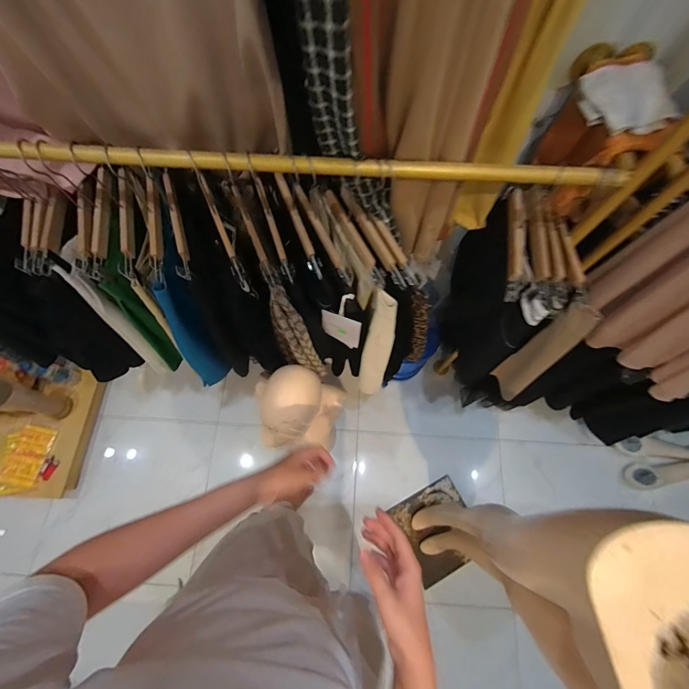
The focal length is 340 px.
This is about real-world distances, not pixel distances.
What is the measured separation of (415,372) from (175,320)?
929mm

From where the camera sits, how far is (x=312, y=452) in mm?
565

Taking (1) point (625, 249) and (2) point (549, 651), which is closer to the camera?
(2) point (549, 651)

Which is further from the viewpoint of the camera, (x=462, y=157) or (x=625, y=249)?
(x=625, y=249)

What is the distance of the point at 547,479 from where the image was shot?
137.0 cm

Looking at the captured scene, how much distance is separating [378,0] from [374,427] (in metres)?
1.294

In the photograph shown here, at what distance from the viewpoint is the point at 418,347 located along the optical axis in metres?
0.851

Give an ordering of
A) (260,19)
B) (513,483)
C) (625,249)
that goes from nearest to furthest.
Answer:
(260,19) → (625,249) → (513,483)

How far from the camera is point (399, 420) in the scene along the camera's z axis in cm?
143.0

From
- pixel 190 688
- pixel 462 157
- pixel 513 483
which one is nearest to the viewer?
pixel 190 688

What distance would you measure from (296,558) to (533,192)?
0.807 m

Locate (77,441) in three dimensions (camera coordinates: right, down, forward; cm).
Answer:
(-102.8, 37.5, 132.9)

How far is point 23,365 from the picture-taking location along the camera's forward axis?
4.038 ft

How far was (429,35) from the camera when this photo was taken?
36.6 cm

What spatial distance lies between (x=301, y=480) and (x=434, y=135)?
1.799 ft

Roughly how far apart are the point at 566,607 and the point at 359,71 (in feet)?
2.264

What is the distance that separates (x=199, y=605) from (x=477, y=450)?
4.058ft

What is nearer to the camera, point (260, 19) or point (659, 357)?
point (260, 19)

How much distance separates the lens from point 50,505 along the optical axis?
126.1cm

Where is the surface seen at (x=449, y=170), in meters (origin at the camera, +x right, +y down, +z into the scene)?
(0.161, -0.267, 0.529)

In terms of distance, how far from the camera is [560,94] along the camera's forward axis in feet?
2.218

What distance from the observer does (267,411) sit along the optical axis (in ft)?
2.605

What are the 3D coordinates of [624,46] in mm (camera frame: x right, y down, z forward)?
(489, -520, 602)
